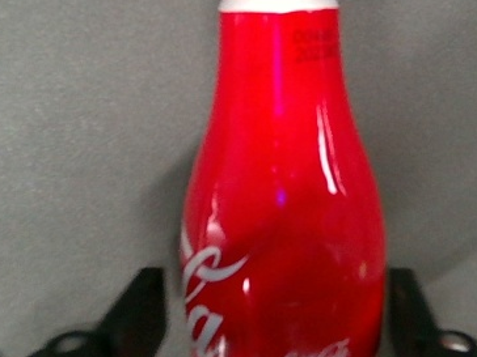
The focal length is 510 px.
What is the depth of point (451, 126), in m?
0.151
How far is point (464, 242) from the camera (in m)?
0.160
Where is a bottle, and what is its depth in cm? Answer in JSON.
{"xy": [281, 192], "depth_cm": 10.7}
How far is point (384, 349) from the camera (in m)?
0.162
